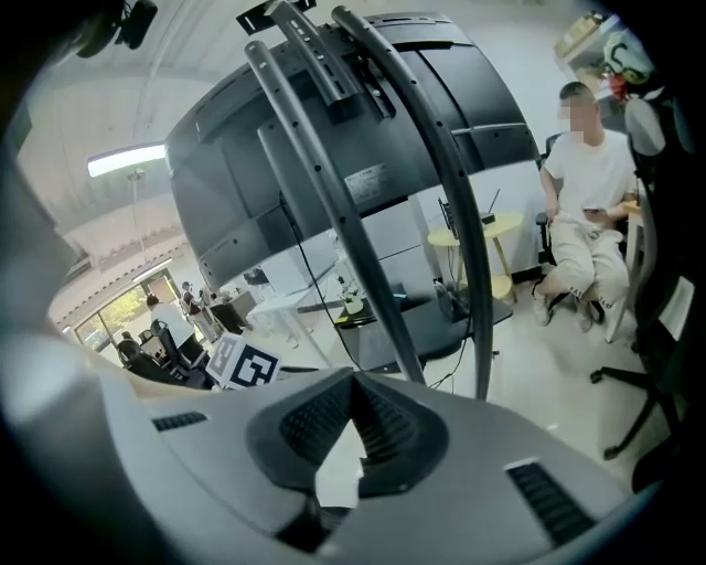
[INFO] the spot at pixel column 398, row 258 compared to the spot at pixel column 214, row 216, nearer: the spot at pixel column 214, row 216
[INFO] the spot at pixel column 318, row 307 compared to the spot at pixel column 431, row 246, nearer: the spot at pixel column 431, row 246
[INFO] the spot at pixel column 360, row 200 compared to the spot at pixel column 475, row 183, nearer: the spot at pixel column 360, row 200
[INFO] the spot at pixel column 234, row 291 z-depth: 335.6 centimetres
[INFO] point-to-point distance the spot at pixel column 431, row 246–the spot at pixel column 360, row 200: 113.6 centimetres
